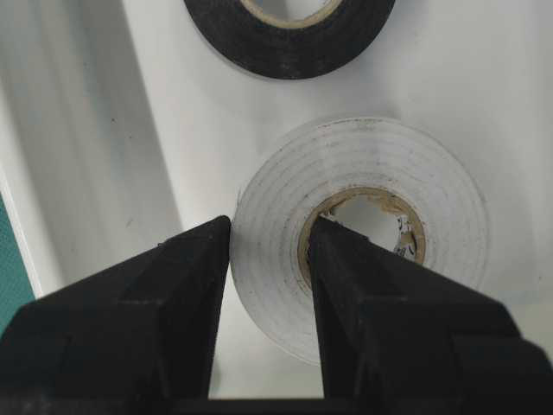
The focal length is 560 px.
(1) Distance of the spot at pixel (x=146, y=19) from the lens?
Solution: 0.177 m.
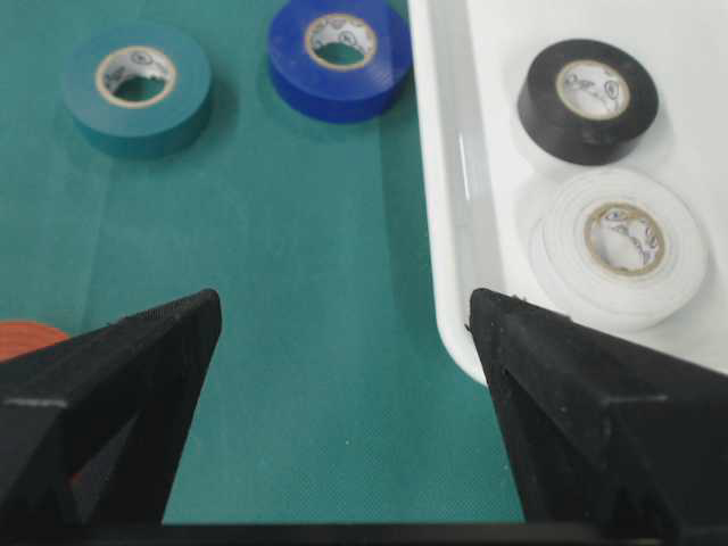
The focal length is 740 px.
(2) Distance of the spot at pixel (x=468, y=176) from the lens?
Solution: 0.356 m.
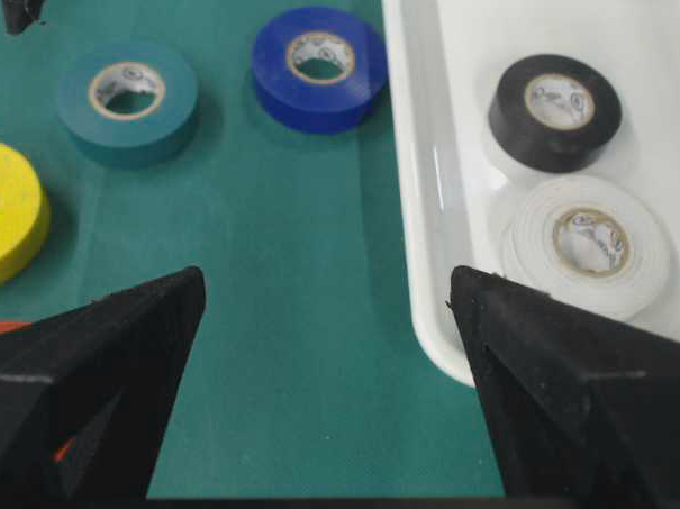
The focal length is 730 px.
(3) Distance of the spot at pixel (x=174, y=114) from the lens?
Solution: 0.359 m.
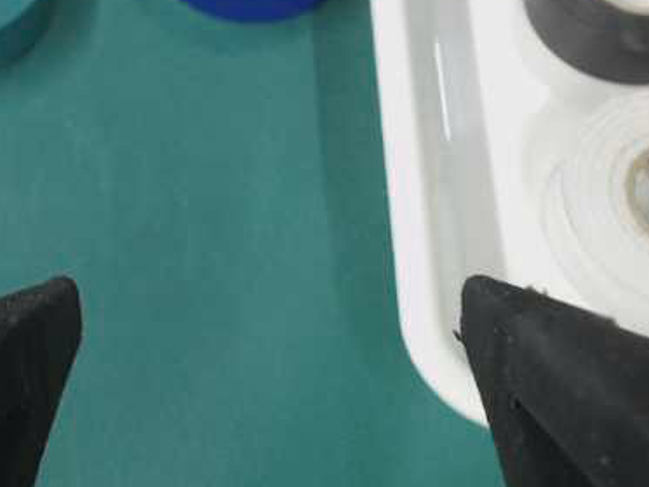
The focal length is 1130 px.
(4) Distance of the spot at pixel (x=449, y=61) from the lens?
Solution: 0.366 m.
